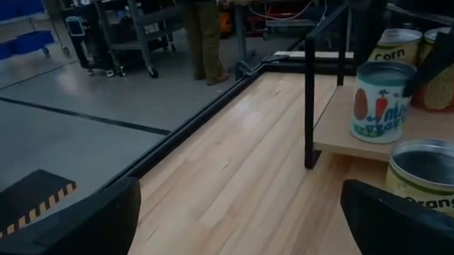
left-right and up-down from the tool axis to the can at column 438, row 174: 0.164 metres to the right, 0.047 metres down
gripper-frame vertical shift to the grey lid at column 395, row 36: 0.058 metres up
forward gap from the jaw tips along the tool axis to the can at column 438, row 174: 0.115 metres
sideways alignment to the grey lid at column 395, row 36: 0.225 metres to the right
